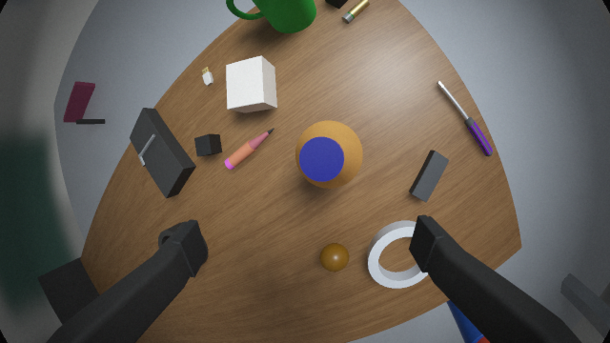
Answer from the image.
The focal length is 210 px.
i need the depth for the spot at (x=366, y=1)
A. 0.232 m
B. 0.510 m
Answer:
A. 0.232 m
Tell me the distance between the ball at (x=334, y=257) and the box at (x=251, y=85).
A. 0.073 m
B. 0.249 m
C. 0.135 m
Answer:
B. 0.249 m
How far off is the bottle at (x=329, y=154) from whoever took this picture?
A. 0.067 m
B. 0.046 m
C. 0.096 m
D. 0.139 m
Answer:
D. 0.139 m
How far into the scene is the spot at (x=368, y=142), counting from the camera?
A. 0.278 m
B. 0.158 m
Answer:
A. 0.278 m
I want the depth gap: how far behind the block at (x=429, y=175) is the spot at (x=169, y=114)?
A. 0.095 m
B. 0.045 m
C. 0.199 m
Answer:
A. 0.095 m
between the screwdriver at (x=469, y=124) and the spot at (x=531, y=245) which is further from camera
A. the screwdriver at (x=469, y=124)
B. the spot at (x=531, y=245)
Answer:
B. the spot at (x=531, y=245)
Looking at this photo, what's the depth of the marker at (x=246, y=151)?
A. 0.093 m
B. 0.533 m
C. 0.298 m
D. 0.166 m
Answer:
C. 0.298 m
